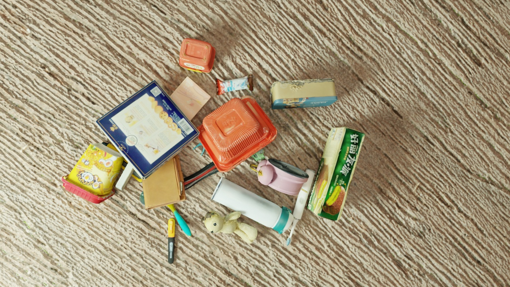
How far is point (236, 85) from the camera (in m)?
0.98
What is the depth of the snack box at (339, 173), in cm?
97.7
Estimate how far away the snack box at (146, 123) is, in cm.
91.9
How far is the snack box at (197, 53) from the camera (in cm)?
95.7
